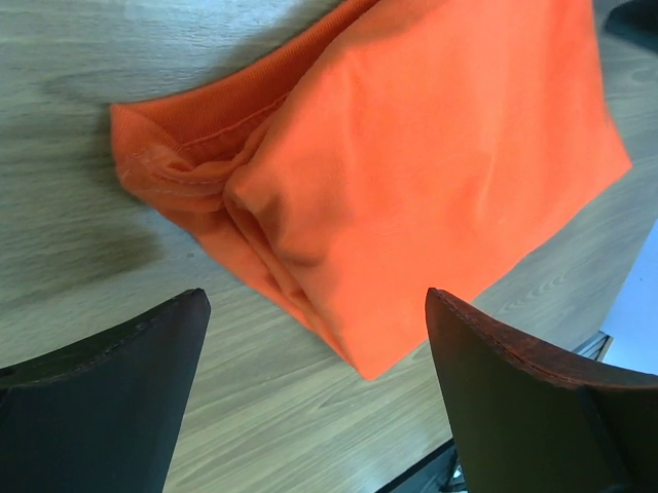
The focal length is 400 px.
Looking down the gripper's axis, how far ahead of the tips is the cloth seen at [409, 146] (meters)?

0.052

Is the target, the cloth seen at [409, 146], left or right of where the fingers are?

right

